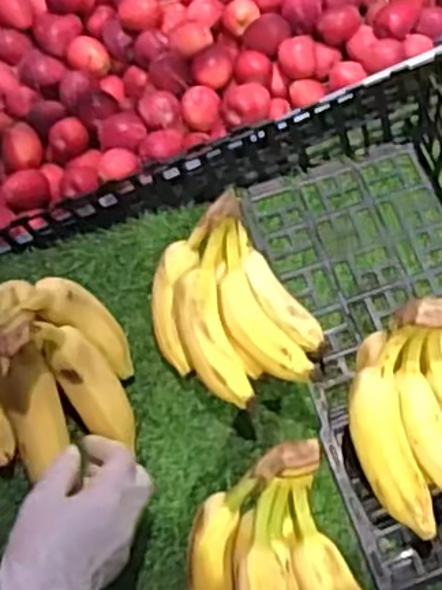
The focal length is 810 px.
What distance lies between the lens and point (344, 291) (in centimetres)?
74.7

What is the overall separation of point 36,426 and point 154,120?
1.004 feet

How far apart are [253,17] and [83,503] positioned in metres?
0.512

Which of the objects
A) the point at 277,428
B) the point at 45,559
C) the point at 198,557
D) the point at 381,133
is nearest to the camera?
the point at 45,559

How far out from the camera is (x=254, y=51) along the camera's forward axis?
0.796 m

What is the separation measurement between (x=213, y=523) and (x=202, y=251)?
221 millimetres

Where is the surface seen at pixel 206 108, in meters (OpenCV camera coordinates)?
(-0.015, -0.187, 0.803)

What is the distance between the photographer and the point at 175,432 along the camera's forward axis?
716 millimetres

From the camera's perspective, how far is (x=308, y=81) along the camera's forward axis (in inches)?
31.58

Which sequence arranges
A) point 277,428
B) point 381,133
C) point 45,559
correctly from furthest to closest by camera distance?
point 381,133 > point 277,428 > point 45,559

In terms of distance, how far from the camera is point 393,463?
0.615 meters

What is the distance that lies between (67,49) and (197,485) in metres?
0.481

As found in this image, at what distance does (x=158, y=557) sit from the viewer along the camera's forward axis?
67.5cm

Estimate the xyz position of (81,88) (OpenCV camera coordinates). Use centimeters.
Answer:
(-14.8, -22.0, 85.8)

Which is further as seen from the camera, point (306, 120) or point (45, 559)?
point (306, 120)

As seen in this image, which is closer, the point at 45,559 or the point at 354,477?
the point at 45,559

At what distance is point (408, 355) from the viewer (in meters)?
0.626

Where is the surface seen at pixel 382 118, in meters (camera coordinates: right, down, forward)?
(0.157, -0.172, 0.767)

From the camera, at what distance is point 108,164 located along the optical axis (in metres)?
0.791

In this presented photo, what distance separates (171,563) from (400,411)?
0.217m

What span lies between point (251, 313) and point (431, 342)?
0.498 feet

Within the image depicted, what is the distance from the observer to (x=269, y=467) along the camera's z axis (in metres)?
0.595
